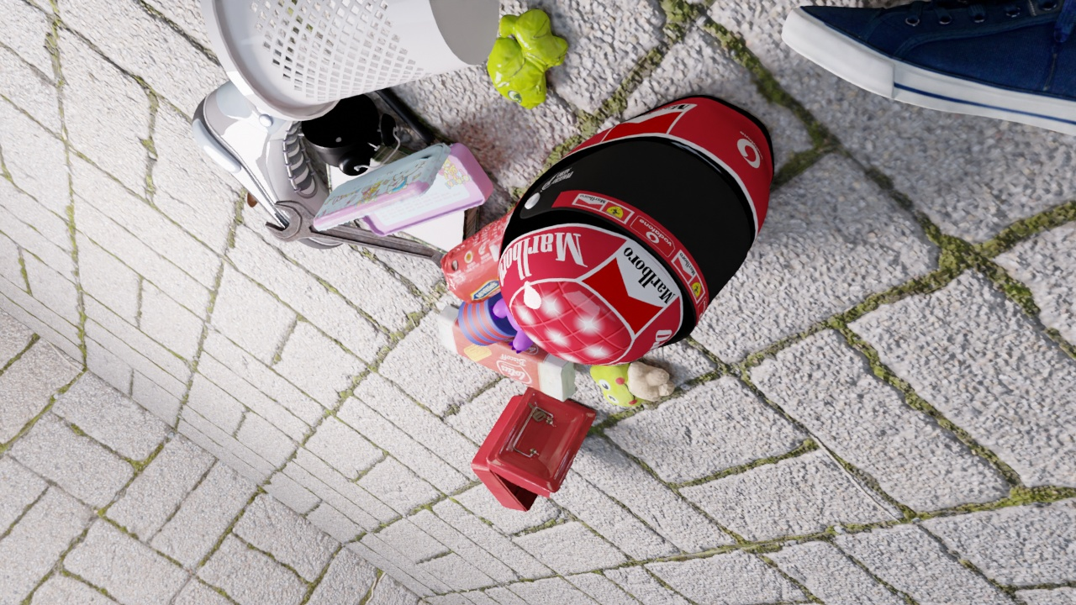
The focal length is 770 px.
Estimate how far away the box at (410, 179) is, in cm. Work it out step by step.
Edge pixels: (313, 226), (485, 172)
Actual size ≈ 20.7 cm
Size in the image = √((485 − 313)² + (226 − 172)²) = 180 px
Distance from the camera = focal length × actual size / size in the image = 770 × 20.7 / 180 = 88.5 cm
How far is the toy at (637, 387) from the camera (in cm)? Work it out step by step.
Edge pixels: (596, 384), (670, 377)
Actual size ≈ 10.2 cm
Size in the image = √((670 − 596)² + (384 − 377)²) = 74 px
Distance from the camera = focal length × actual size / size in the image = 770 × 10.2 / 74 = 106.1 cm
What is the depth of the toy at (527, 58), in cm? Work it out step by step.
Edge pixels: (544, 11), (503, 97)
Actual size ≈ 9.2 cm
Size in the image = √((544 − 503)² + (97 − 11)²) = 95 px
Distance from the camera = focal length × actual size / size in the image = 770 × 9.2 / 95 = 74.6 cm
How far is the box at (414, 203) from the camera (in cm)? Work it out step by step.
Edge pixels: (313, 225), (492, 185)
Actual size ≈ 23.1 cm
Size in the image = √((492 − 313)² + (225 − 185)²) = 183 px
Distance from the camera = focal length × actual size / size in the image = 770 × 23.1 / 183 = 97.2 cm
